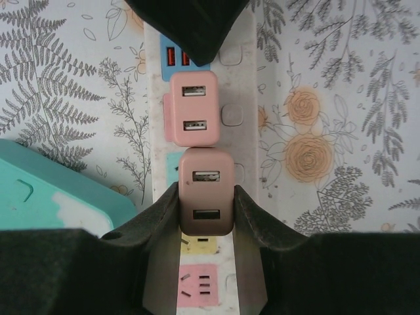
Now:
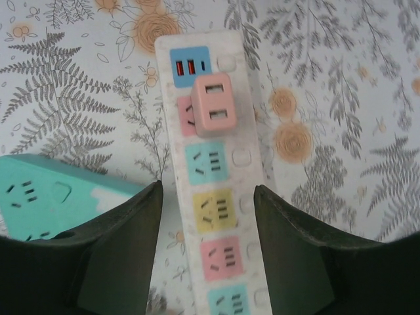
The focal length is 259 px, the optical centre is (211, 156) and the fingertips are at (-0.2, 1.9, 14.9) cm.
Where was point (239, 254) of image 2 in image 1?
[216, 285]
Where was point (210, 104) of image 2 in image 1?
[186, 112]
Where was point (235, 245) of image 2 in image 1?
[212, 274]
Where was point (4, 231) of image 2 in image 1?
out of view
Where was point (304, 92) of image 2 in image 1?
[333, 96]
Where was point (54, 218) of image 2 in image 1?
[16, 219]
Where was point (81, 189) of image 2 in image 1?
[43, 191]
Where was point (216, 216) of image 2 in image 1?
[195, 239]
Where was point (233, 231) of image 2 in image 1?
[212, 257]
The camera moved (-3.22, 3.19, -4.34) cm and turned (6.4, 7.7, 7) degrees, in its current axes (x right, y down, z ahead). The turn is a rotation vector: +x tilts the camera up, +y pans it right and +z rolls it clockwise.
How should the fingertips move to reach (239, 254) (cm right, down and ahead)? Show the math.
Same point in image 1: (216, 285)
Lens distortion: small
With the camera's turn undone = (216, 285) rotated by (-6.4, -7.7, -7) degrees = (199, 324)
Shift in y = 324 − 254 = 70 px
Pixels from centre = 324 − 156 = 168 px
Depth = (focal length × move down − pixels from centre × move ahead) / shift = (259 × 3.19 − 168 × (-4.34)) / 70 = (826.21 − (-729.12)) / 70 = 1555.33 / 70 = 22.2 cm
Right of the camera = (x − centre x) × depth / focal length = (239 − 211) × 22.2 / 259 = 2.4 cm
Down from the camera = (y − centre y) × depth / focal length = (254 − 156) × 22.2 / 259 = 8.4 cm
Offset = (right, down, depth) − fingertips = (2.4, 8.4, 22.2) − (-0.2, 1.9, 14.9) = (2.6, 6.5, 7.3) cm
Between the fingers? no
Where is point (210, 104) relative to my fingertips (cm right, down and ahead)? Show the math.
Same point in image 1: (186, 112)
Lens distortion: small
With the camera's turn undone = (186, 112) rotated by (-6.4, -7.7, -7) degrees = (147, 146)
Shift in x = 147 − 210 = -63 px
Pixels from centre = 147 − 211 = -64 px
Depth = (focal length × move right − pixels from centre × move ahead) / shift = (259 × (-3.22) − (-64) × (-4.34)) / (-63) = (-833.98 − 277.76) / (-63) = -1111.74 / (-63) = 17.6 cm
Right of the camera = (x − centre x) × depth / focal length = (210 − 211) × 17.6 / 259 = -0.1 cm
Down from the camera = (y − centre y) × depth / focal length = (104 − 156) × 17.6 / 259 = -3.5 cm
Offset = (right, down, depth) − fingertips = (-0.1, -3.5, 17.6) − (-0.2, 1.9, 14.9) = (0.1, -5.4, 2.7) cm
Between the fingers? no
